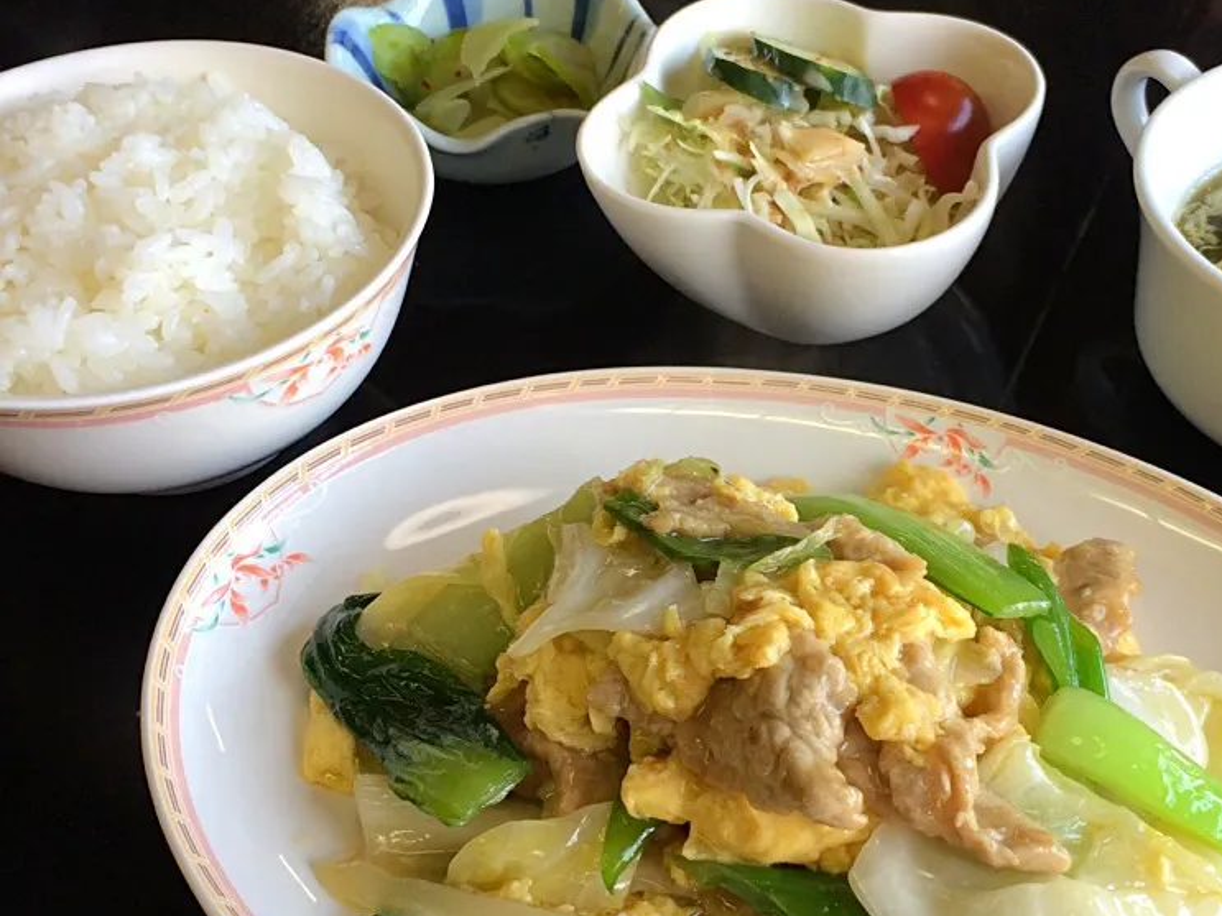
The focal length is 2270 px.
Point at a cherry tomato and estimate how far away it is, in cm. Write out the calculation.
Position in the image: (943, 124)
Edges: (925, 71), (962, 189)
Apparent span = sqrt((962 - 925)^2 + (189 - 71)^2) = 124 px
Physical span ≈ 2.9 cm
Distance = focal length * physical span / apparent span = 2270 * 2.9 / 124 = 53.1 cm
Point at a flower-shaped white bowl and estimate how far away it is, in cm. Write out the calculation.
Position in the image: (770, 252)
Edges: (622, 235), (1043, 87)
Apparent span = sqrt((1043 - 622)^2 + (235 - 87)^2) = 446 px
Physical span ≈ 9.8 cm
Distance = focal length * physical span / apparent span = 2270 * 9.8 / 446 = 49.9 cm
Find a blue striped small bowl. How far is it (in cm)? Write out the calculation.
Position in the image: (499, 0)
Edges: (324, 43), (643, 53)
Apparent span = sqrt((643 - 324)^2 + (53 - 43)^2) = 319 px
Physical span ≈ 7.8 cm
Distance = focal length * physical span / apparent span = 2270 * 7.8 / 319 = 55.5 cm
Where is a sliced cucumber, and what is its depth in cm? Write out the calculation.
Position in the image: (818, 71)
Edges: (752, 41), (875, 97)
Apparent span = sqrt((875 - 752)^2 + (97 - 41)^2) = 135 px
Physical span ≈ 3.2 cm
Distance = focal length * physical span / apparent span = 2270 * 3.2 / 135 = 53.8 cm
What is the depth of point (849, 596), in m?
0.405
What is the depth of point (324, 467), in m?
0.464
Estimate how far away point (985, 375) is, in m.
0.511
